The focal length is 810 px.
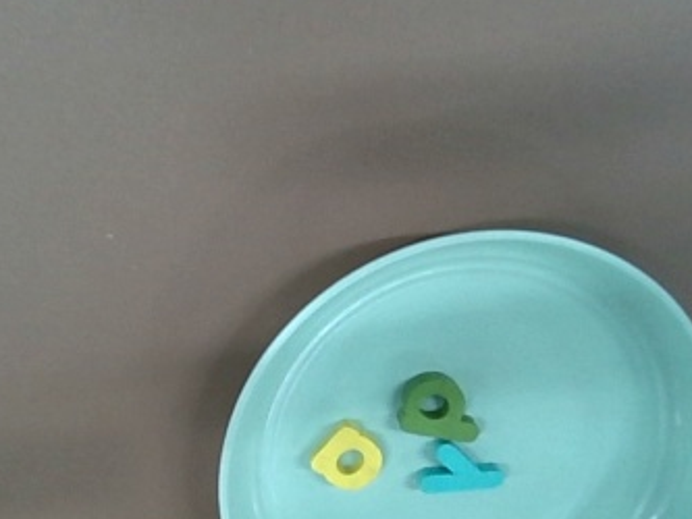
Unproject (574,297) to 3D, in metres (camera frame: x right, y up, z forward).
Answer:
(0.086, -0.015, 0.305)

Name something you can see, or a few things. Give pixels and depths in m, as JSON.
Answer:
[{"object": "yellow round-bowled letter", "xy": [348, 457], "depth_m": 0.316}, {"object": "dark green round-bowled letter", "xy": [435, 403], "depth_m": 0.316}]

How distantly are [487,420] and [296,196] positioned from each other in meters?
0.12

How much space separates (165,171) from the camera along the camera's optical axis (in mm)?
284

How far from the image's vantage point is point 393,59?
0.29 metres

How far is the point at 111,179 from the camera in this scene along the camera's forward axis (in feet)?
0.93

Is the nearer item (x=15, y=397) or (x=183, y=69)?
(x=183, y=69)

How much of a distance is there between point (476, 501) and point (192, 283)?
0.15 m

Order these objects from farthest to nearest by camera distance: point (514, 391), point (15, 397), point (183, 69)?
point (514, 391)
point (15, 397)
point (183, 69)

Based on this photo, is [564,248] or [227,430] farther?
[227,430]

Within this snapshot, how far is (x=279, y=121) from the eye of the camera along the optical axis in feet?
0.94

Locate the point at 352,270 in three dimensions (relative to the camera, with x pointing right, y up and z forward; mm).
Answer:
(2, -5, 303)

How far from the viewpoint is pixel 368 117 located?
290mm

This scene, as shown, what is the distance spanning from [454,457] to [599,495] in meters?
0.07

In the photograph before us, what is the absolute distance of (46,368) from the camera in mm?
296

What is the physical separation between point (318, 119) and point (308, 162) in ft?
0.05

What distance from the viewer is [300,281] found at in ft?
0.99

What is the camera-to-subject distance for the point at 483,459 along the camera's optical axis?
0.33m
